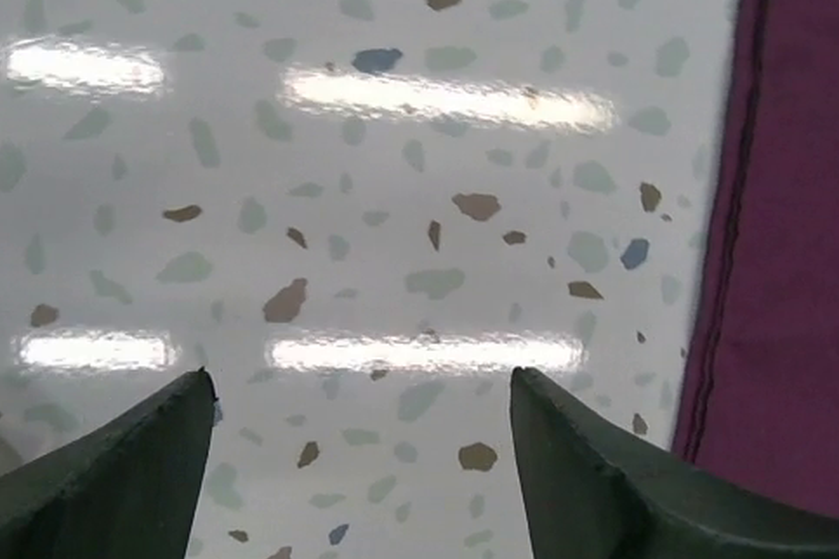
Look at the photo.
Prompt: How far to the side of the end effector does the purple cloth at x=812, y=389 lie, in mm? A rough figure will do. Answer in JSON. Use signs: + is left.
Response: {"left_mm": -217}

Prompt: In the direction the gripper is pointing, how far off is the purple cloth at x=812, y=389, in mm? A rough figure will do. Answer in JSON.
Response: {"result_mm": 97}

